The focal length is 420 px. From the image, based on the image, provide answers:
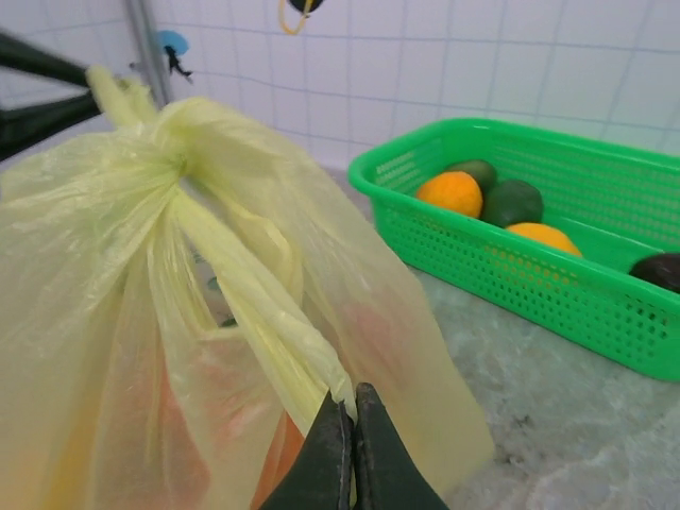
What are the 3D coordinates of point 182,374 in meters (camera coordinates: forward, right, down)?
(0.139, -0.054, 0.040)

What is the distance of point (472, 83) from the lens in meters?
0.54

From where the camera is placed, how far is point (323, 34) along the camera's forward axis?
604 mm

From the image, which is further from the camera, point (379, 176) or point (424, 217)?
point (379, 176)

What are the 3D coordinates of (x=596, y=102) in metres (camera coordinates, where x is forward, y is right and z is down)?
(0.479, 0.294, -0.178)

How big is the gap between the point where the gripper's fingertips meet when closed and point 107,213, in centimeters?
10.1

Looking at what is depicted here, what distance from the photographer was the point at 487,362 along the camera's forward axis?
1.111ft

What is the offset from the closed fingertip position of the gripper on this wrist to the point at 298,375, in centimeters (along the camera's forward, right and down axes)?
(0.7, -1.3, -0.5)

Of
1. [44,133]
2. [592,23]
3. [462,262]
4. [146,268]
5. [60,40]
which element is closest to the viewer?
[146,268]

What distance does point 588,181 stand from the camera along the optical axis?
47.8 cm

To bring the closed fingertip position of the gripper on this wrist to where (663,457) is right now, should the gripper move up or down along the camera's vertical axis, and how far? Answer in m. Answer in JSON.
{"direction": "down", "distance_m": 0.098}

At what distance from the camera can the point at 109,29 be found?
0.71 m

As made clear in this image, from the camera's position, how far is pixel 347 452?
6.6 cm

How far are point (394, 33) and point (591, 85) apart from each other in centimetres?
25.2

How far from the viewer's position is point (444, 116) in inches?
22.67

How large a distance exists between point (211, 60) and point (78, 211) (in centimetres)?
69.8

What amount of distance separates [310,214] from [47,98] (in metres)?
0.74

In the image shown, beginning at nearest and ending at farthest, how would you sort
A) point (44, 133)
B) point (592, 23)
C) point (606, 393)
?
1. point (44, 133)
2. point (606, 393)
3. point (592, 23)

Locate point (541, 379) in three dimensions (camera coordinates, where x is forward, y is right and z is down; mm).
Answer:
(323, 155, 97)

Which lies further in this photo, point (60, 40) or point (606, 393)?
point (60, 40)

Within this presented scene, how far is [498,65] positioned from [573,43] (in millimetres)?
82

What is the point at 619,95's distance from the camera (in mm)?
464

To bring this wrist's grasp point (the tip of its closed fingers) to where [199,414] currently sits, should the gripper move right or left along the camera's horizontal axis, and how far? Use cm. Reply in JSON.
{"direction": "left", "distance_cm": 5.2}

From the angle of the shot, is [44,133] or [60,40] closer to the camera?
[44,133]

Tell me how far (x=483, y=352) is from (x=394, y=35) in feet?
1.42

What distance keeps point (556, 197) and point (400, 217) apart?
0.768ft

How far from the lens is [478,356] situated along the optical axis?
0.34 meters
